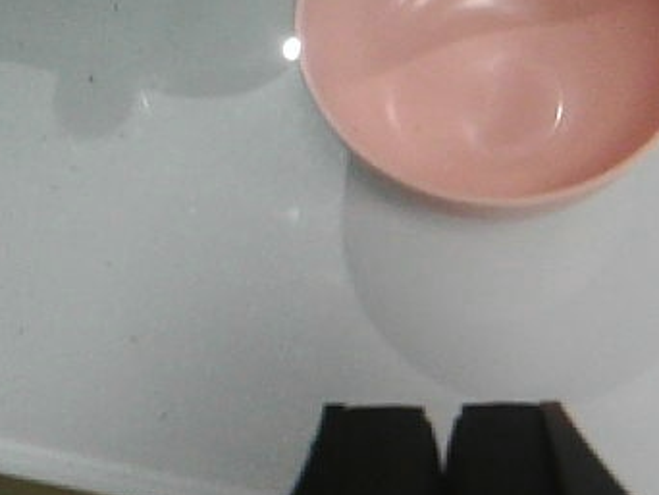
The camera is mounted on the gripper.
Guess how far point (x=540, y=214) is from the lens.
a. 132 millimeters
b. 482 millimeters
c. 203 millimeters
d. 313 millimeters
d.
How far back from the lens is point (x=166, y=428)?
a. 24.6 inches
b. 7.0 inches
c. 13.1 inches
c.
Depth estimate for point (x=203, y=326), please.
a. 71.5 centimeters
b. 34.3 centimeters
b.
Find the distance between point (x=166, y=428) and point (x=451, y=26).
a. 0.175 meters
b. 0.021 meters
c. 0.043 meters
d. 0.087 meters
a.
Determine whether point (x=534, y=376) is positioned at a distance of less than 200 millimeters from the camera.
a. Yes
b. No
b.
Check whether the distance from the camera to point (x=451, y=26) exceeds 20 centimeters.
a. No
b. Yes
b.
